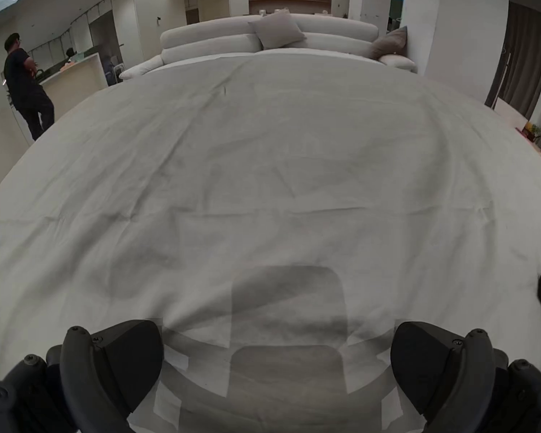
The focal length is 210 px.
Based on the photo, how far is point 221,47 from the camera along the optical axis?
5.232 ft

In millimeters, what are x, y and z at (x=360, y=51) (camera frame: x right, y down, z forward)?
(853, -1622, 1449)

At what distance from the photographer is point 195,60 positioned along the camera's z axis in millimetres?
1538

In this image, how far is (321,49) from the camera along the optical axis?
1.522m

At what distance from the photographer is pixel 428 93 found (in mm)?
375

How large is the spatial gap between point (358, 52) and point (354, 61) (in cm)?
152.4

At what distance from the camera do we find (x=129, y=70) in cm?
135.1

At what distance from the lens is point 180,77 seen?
0.422 metres

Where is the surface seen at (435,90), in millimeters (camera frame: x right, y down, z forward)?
(470, -371, 387)

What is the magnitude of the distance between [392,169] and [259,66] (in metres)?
0.389

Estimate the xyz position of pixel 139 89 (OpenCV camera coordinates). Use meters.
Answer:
(-0.372, -0.361, 0.430)

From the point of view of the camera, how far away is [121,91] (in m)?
0.451

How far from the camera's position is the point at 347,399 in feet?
0.411

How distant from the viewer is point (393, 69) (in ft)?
1.763
